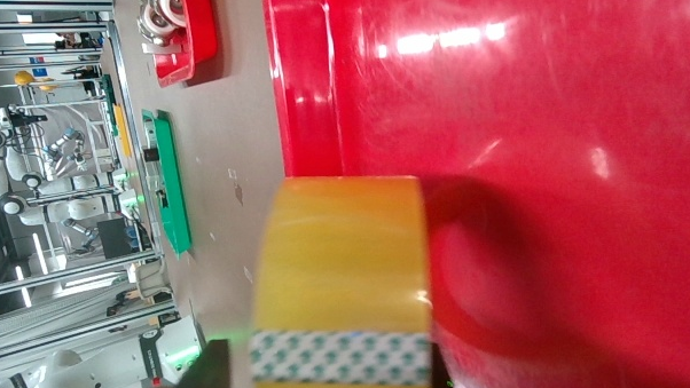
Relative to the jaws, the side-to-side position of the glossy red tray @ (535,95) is 7 centimeters to the right.
